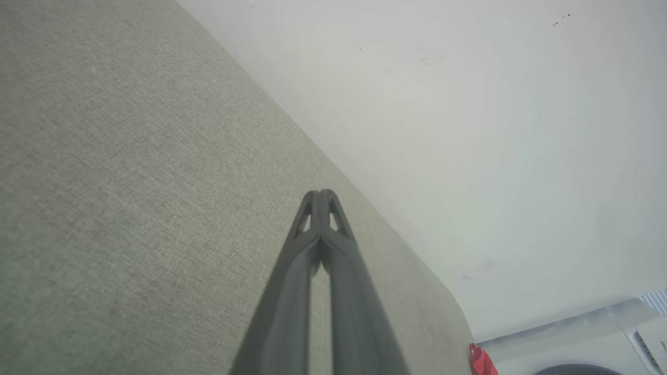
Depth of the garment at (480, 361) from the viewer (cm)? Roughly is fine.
50 cm
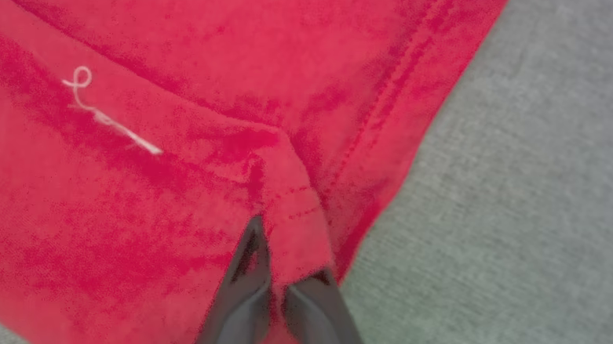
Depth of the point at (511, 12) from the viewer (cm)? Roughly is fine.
13 cm
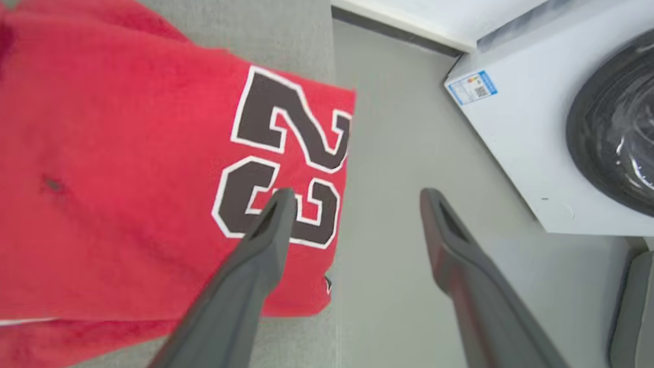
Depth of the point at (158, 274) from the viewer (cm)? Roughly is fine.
17 cm
